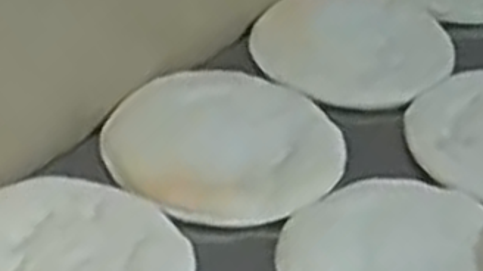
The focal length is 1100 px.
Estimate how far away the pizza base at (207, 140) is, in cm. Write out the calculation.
Endpoints: (99, 149), (346, 149)
True size ≈ 21.9 cm
Size in the image = 346 − 99 = 247 px
Depth = focal length × true size ÷ size in the image = 1100 × 21.9 ÷ 247 = 97.5 cm
